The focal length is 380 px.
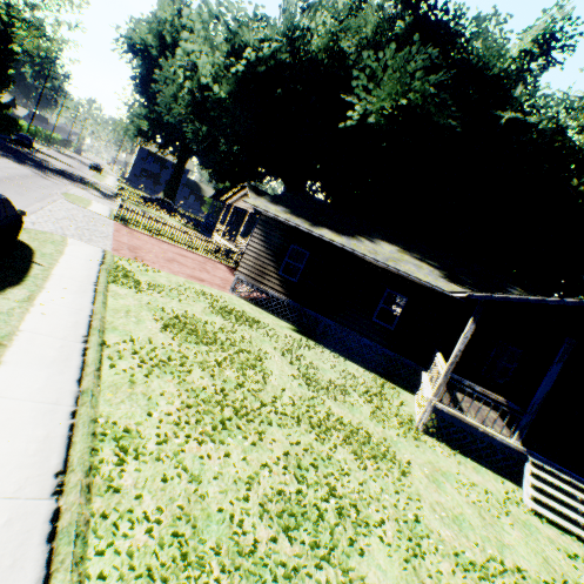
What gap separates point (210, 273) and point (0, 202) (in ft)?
42.1

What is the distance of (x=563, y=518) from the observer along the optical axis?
9.59 meters

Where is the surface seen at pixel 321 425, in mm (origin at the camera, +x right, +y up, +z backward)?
(707, -3193, -8988)

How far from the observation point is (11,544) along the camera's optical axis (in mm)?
3548

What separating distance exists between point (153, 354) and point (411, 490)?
642 centimetres

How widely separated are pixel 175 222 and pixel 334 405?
3722 cm

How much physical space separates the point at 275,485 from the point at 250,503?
0.71 metres

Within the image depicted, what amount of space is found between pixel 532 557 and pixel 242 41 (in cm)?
2254

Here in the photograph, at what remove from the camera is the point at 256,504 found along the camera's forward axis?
18.3 feet

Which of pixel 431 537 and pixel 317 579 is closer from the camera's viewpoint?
pixel 317 579

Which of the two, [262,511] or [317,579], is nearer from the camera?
[317,579]

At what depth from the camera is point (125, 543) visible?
4.14 meters

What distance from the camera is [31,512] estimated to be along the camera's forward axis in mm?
3909

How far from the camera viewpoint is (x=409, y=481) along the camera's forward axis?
8.32 m

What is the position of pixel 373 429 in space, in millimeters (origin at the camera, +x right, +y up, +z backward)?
(2215, -3747, -10255)

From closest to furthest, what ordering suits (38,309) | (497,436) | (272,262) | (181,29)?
1. (38,309)
2. (497,436)
3. (272,262)
4. (181,29)

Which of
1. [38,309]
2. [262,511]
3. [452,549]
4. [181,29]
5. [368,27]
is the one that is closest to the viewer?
[262,511]

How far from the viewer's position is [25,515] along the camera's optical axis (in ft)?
12.7

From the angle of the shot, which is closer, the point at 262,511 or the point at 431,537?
the point at 262,511

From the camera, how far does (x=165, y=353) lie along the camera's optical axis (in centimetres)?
911

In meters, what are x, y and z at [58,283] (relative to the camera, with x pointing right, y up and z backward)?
(-6.19, 0.21, -10.06)

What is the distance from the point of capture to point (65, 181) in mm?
33767

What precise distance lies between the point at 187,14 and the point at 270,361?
1868 centimetres
